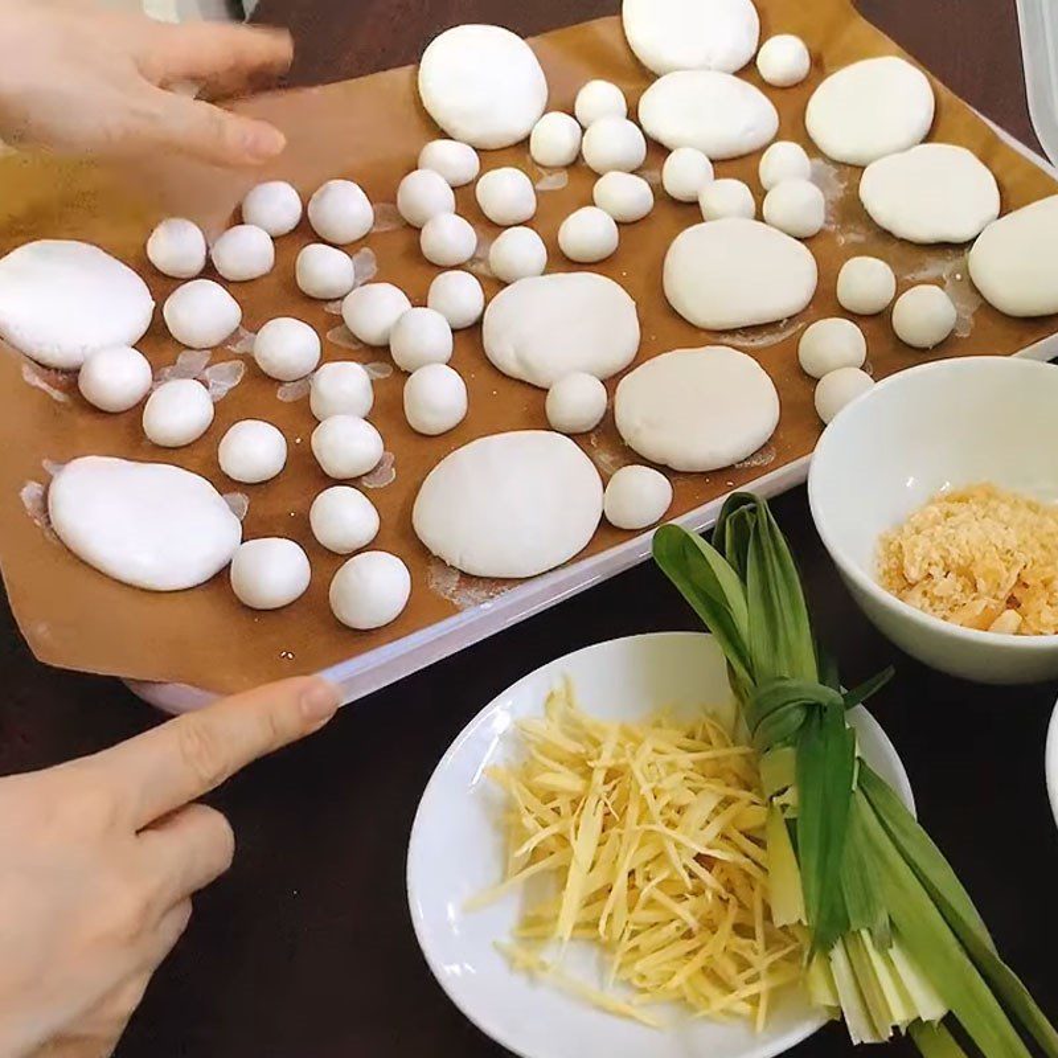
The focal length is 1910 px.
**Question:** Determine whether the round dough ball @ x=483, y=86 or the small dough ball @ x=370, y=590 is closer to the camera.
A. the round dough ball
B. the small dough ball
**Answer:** B

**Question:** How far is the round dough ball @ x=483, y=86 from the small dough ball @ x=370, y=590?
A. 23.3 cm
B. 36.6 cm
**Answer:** A

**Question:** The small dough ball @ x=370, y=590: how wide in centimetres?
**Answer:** 2.6 cm

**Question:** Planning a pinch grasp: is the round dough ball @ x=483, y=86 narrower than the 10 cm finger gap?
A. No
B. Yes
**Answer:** B

